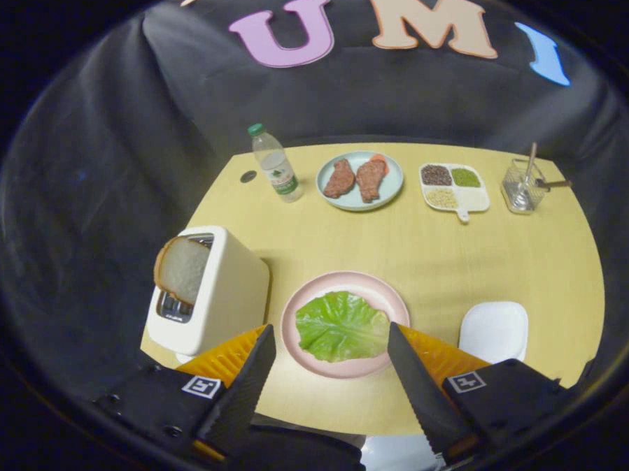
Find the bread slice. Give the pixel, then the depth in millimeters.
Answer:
[183,268], 274 millimeters

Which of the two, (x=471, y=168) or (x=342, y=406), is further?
(x=471, y=168)

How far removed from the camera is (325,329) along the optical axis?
34.4cm

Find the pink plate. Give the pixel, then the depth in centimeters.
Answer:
(287, 320), 36.7 centimeters

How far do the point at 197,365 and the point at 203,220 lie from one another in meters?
0.612

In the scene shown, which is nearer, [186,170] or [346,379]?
[346,379]

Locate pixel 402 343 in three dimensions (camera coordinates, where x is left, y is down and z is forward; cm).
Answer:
(-4.9, 7.1, 11.0)

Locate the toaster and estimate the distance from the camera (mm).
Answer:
(217,293), 280 mm

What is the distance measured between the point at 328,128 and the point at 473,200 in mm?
527

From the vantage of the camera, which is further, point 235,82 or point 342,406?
point 235,82

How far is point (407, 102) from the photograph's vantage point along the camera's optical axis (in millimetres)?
530

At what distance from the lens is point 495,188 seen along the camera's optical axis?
0.437 meters

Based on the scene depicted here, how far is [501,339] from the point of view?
25.4 centimetres

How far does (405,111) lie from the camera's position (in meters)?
0.562

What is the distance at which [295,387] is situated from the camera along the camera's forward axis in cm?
30.9

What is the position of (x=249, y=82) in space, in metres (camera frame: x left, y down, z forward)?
(0.222, -0.557, 0.553)

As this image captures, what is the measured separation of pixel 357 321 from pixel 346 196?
322 mm

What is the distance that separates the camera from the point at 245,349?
4.18 inches

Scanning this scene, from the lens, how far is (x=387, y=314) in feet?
1.122

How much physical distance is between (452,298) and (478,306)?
55mm
